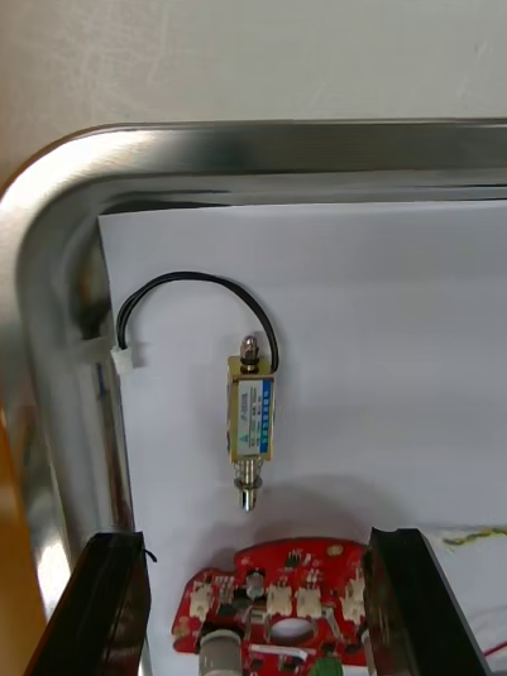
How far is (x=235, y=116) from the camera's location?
138mm

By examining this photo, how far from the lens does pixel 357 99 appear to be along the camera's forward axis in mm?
140

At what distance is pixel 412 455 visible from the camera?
0.597ft

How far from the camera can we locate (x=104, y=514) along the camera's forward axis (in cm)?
16.5

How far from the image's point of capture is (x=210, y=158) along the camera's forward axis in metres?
0.113

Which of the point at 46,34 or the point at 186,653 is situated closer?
the point at 46,34

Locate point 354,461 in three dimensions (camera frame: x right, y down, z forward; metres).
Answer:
(0.036, 0.044, 0.180)

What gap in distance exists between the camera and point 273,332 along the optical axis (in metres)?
0.159

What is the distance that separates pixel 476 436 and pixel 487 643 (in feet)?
0.351

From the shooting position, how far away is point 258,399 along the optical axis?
5.96 inches

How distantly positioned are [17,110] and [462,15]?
5.05 inches

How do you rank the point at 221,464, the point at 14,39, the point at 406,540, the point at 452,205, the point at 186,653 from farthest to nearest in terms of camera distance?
the point at 186,653
the point at 221,464
the point at 452,205
the point at 14,39
the point at 406,540

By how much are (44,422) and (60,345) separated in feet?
0.069

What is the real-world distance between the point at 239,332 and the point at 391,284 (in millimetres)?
51

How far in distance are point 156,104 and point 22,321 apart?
6.9 cm

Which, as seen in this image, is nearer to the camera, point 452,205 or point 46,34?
point 46,34

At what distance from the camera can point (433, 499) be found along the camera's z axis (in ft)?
0.623

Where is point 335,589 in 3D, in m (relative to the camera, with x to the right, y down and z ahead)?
(0.030, 0.092, 0.184)

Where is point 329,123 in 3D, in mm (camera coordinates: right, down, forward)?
(18, -50, 113)

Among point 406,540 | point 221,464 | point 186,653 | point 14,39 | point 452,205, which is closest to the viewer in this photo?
point 406,540

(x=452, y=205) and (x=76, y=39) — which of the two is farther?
(x=452, y=205)

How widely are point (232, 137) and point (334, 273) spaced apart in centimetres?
5.9

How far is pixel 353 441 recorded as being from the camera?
177 mm
